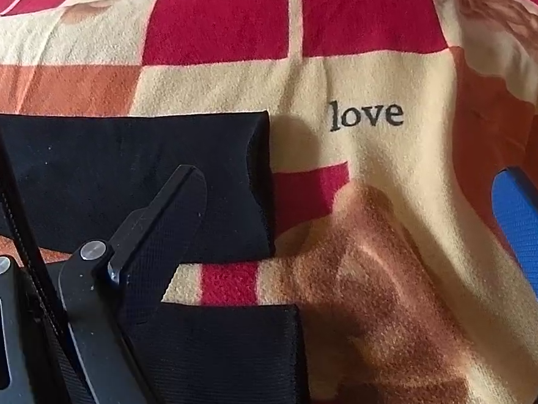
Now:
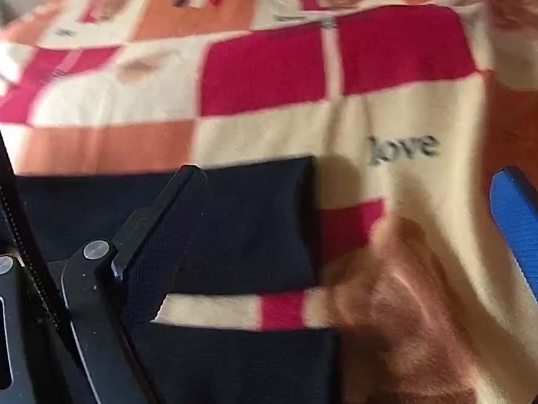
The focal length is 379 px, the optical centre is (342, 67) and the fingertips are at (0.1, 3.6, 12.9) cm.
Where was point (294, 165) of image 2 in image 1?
[247, 124]
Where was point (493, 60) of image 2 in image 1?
[462, 40]
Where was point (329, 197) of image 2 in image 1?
[283, 159]
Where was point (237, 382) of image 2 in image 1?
[185, 367]
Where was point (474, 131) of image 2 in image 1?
[443, 105]
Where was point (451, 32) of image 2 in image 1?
[421, 7]
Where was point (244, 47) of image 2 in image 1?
out of view
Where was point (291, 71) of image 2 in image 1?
[249, 26]
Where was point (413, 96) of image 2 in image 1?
[379, 64]
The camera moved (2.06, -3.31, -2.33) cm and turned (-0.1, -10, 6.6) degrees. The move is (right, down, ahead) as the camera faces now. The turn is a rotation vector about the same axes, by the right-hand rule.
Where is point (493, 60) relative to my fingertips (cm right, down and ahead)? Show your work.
In image 1: (462, 40)
Lens distortion: too large to triangulate
Depth ≈ 32.3 cm
Right of the camera ≈ 13.5 cm
Down from the camera ≈ -0.6 cm
From the fingertips = (right, down, depth) − fingertips = (13.5, -0.6, 32.3) − (0.1, 3.6, 12.9) = (13.4, -4.2, 19.4) cm
Between the fingers? no
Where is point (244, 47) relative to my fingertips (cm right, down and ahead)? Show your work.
In image 1: out of view, so can't triangulate
Depth ≈ 37.3 cm
Right of the camera ≈ -9.9 cm
Down from the camera ≈ -2.0 cm
From the fingertips = (right, down, depth) − fingertips = (-9.9, -2.0, 37.3) − (0.1, 3.6, 12.9) = (-10.0, -5.6, 24.4) cm
Between the fingers? no
